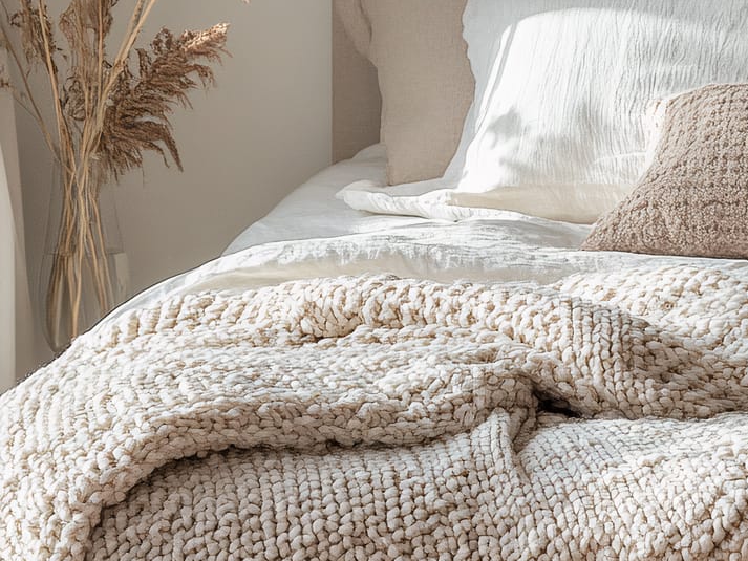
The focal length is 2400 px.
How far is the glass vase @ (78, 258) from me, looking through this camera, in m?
about 3.205 meters

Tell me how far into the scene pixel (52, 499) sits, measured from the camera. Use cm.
about 201.8 centimeters

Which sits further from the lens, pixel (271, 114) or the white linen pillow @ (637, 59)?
pixel (271, 114)

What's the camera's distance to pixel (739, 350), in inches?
about 84.1 inches

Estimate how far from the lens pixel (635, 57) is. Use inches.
about 115.8 inches

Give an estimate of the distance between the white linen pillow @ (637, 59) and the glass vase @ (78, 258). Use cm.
about 81.8 centimeters

